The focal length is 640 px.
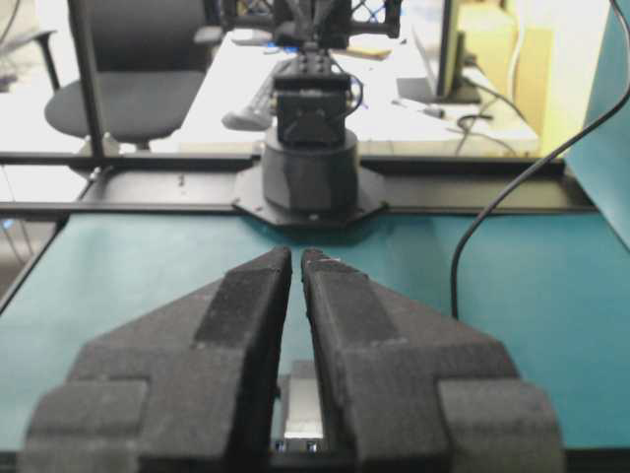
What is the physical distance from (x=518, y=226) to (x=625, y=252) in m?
0.130

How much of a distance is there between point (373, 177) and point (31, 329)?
1.564ft

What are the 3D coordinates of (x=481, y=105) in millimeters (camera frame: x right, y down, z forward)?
(341, -279, 1276)

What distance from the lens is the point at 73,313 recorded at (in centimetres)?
63.2

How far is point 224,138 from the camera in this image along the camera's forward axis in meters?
1.085

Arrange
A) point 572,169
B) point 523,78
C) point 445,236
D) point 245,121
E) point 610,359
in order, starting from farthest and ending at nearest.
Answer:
point 523,78 > point 245,121 > point 572,169 > point 445,236 > point 610,359

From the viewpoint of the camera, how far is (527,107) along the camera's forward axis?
1913 mm

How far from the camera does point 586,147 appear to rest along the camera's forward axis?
87.9cm

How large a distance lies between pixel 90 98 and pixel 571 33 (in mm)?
1333

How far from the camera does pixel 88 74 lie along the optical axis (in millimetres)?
890

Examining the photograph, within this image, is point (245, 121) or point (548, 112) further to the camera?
point (548, 112)

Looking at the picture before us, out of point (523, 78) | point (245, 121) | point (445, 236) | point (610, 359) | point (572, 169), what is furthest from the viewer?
point (523, 78)

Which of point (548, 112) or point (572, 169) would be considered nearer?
point (572, 169)

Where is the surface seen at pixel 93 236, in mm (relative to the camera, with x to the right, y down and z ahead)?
(-261, -12, 766)

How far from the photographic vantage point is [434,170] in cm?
94.4

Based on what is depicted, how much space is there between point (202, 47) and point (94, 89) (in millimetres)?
1196

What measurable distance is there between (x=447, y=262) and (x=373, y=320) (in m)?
0.653

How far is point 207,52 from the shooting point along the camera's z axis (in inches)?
80.18

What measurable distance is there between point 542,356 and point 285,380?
0.251 meters

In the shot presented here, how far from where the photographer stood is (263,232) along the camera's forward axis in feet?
2.583

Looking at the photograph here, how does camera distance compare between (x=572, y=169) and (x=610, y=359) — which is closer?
(x=610, y=359)

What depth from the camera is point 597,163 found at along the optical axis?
847mm

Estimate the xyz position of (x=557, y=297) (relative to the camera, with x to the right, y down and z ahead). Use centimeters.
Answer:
(26.7, 5.5, 69.2)
